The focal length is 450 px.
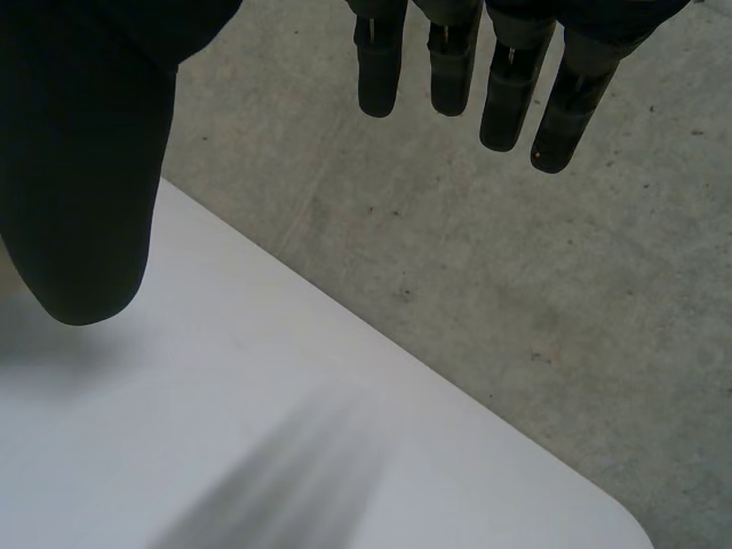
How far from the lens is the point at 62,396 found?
0.31 meters

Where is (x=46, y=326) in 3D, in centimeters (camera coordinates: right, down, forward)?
(-25.2, 4.5, 35.6)

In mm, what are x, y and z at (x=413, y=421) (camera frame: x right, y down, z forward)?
(59, 174, 519)

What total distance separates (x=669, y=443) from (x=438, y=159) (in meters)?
0.49

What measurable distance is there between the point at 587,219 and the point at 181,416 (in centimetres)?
52.8

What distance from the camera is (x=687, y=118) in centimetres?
53.3

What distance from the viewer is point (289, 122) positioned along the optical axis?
2.296ft

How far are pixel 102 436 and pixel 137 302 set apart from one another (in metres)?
0.17

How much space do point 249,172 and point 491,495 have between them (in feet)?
1.89

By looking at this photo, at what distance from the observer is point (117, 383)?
34.4 centimetres

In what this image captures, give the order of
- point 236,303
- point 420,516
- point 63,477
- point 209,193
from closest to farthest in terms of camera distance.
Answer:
point 63,477
point 420,516
point 236,303
point 209,193

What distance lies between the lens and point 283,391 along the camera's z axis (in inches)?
17.40

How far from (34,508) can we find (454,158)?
570 millimetres

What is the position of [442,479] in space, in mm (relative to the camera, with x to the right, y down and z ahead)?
(81, 211, 452)

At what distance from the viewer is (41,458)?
0.876 feet

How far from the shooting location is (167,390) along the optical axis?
0.36 m

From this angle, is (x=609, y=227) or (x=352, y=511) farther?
(x=609, y=227)

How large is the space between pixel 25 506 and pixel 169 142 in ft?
2.16

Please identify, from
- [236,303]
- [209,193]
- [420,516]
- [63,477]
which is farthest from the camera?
[209,193]

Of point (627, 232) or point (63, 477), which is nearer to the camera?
point (63, 477)

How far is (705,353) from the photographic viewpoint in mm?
564

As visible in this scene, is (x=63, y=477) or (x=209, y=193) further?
(x=209, y=193)

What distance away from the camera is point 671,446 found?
594 mm
